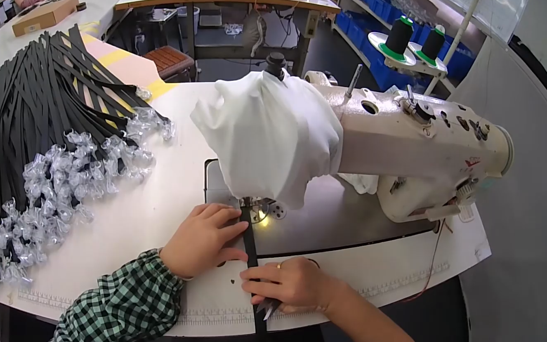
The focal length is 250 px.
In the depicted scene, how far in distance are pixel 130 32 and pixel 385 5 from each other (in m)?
2.256

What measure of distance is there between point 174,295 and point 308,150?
238 millimetres

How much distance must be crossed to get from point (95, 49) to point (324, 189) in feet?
2.707

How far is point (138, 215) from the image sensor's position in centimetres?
35.3

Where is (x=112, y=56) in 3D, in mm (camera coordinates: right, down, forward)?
(-472, -355, 598)

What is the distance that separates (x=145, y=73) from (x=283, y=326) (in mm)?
646

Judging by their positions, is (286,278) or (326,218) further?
(326,218)

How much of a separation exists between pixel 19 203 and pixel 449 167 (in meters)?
0.730

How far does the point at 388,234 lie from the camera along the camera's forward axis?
0.449 metres

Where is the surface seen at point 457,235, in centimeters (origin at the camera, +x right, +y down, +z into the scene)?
(44.8, 14.8, 47.5)

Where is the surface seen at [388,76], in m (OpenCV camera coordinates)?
(0.967, -0.756, 1.835)

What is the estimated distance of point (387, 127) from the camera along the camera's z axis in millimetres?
252

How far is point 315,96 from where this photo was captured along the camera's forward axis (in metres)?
0.242

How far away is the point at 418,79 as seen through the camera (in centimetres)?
177.2

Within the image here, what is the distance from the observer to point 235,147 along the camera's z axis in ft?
0.756

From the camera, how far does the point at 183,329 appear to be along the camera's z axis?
0.279 m

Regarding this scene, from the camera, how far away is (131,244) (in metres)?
0.328

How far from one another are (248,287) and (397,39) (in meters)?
0.560

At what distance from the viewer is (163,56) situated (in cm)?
105.4
